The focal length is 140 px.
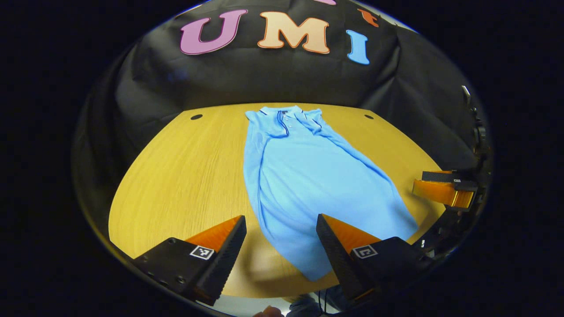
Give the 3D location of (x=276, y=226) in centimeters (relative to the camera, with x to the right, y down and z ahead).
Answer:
(-0.8, 10.6, 18.1)

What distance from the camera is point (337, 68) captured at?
506 millimetres

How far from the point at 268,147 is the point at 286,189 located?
0.134 metres

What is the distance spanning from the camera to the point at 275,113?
470 millimetres

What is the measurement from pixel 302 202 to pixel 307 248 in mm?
85

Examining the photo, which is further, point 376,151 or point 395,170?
point 376,151

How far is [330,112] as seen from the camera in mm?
559

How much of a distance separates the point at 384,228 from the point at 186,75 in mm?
859

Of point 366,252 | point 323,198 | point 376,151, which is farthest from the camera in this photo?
point 376,151

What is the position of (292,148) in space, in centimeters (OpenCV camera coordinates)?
(2.4, -3.2, 32.9)

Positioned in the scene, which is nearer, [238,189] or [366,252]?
[366,252]

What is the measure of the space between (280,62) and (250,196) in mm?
599

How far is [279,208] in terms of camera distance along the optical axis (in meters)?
0.203

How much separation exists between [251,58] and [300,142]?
0.471 m

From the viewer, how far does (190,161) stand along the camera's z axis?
0.896 feet

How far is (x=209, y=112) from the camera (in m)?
0.515

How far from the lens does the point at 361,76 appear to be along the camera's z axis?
54.7cm

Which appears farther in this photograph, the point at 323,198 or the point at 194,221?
the point at 323,198

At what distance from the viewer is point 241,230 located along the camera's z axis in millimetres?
119

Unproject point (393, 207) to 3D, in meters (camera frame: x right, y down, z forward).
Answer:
(0.226, 0.107, 0.205)

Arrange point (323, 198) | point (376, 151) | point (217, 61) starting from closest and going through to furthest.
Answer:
1. point (323, 198)
2. point (376, 151)
3. point (217, 61)

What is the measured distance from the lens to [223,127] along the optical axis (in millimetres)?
407

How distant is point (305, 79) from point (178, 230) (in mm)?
732
